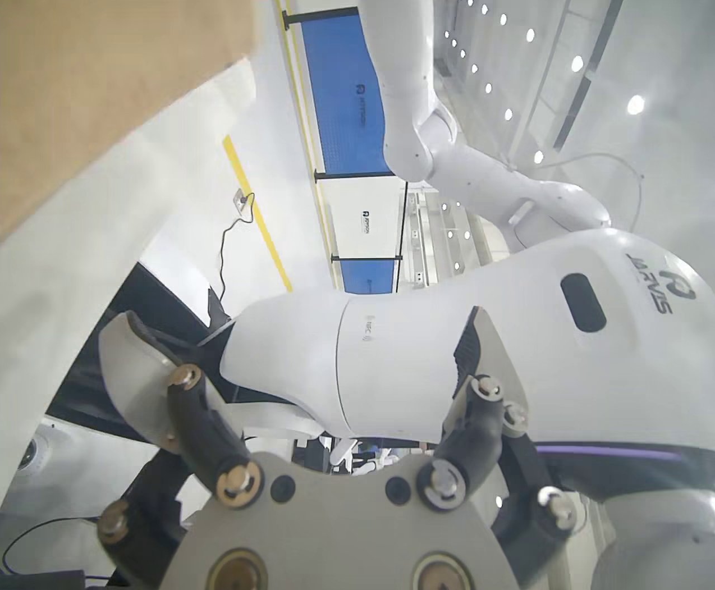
Between the spot at pixel (620,97) and the spot at pixel (62,370), the one lying at greater depth is the spot at pixel (620,97).
Checking the spot at pixel (366,127) against the spot at pixel (151,406), the farther from the camera turns out to be the spot at pixel (366,127).
Of the spot at pixel (406,380) and the spot at pixel (580,96), the more remote from the camera is the spot at pixel (580,96).
Measured in 3D, the distance from the spot at pixel (406,380) to the spot at pixel (385,259) is 3.69 m.
The straight-line distance between the spot at pixel (62,370) and the spot at pixel (620,97) is 5.63 m.
The depth at the spot at pixel (385,259) is 3.93 m.
